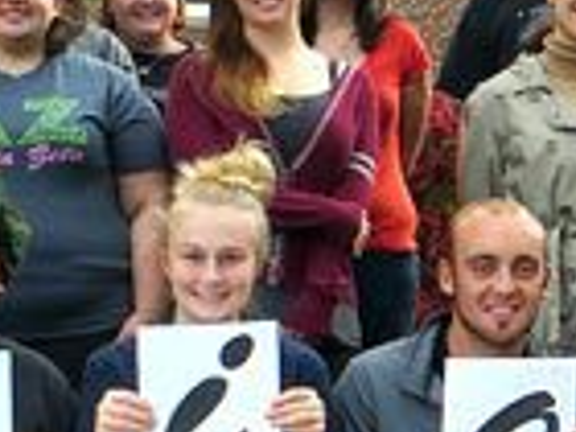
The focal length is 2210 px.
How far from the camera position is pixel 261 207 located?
14.8 ft

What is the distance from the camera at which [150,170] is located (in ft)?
16.8

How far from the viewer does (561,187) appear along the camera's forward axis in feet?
16.8

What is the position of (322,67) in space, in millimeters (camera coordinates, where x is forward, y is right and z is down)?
(5421, 86, -361)

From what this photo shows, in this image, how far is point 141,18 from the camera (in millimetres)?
5875

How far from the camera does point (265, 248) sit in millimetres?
4587

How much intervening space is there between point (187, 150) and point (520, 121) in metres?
0.79

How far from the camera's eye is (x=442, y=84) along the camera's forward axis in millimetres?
6250

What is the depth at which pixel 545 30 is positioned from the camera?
547 centimetres

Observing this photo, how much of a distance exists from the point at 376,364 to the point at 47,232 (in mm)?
922

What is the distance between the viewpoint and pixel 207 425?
4.13 m

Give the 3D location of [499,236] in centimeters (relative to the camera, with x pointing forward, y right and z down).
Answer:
(433, 42, 4)

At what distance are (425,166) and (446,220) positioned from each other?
16 centimetres

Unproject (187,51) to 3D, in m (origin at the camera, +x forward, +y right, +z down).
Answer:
(5.77, -0.26, -0.43)

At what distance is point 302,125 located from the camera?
5251 mm

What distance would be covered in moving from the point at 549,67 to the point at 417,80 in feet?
1.76

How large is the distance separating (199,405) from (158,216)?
1005 millimetres

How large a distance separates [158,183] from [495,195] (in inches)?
31.2
